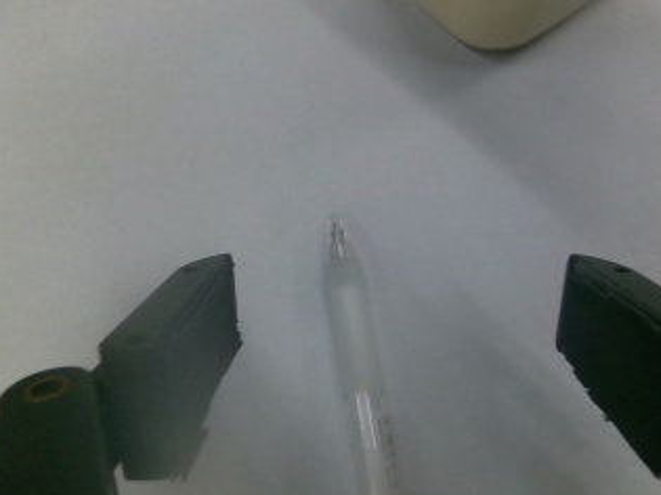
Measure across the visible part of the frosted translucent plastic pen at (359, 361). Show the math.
True size ≈ 1.2 cm
Opposite edges: (339, 365), (378, 358)
Size in the image = sqrt((378 - 339)^2 + (365 - 358)^2) = 40 px
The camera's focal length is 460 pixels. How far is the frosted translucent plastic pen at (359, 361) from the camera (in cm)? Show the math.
Depth = focal length * true size / size in the image = 460 * 1.2 / 40 = 13.8 cm
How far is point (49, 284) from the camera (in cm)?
15.2
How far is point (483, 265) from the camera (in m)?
0.142
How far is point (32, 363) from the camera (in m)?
0.144
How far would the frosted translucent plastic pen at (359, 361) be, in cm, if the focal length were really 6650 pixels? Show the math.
Depth = focal length * true size / size in the image = 6650 * 1.2 / 40 = 199.5 cm
